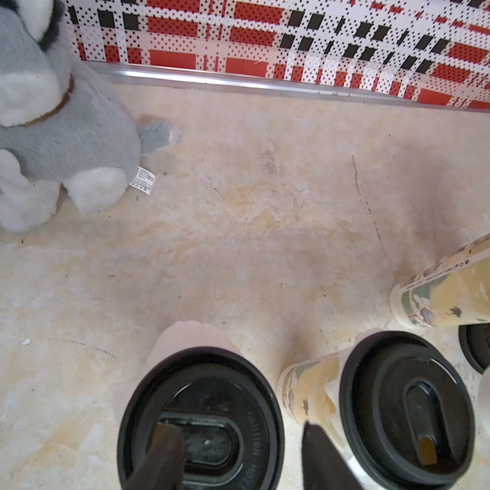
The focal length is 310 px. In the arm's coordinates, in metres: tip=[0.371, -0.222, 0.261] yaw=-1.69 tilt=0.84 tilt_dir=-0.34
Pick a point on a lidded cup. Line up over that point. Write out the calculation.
Lidded cup: pixel (225, 377)
Spot straight below the gripper: (211, 421)
Gap right in the image: about 0.007 m
Gap up in the image: about 0.019 m
Image right, in the arm's axes = (cos(yaw), sin(yaw)) = (cos(-1.69), sin(-1.69)) = (-0.119, -0.993)
Image up, in the arm's axes = (-sin(yaw), cos(yaw)) = (0.993, -0.119)
Move = gap right * image right + gap up * image up = 0.007 * (-0.119, -0.993) + 0.019 * (0.993, -0.119) = (0.018, -0.009) m
Target = tip + move = (0.371, -0.222) + (0.018, -0.009) = (0.389, -0.231) m
Length of the move = sqrt(0.018^2 + (-0.009)^2) = 0.02012 m
Lined up to begin with (within 0.02 m)? 0.02012 >= 0.02, so no
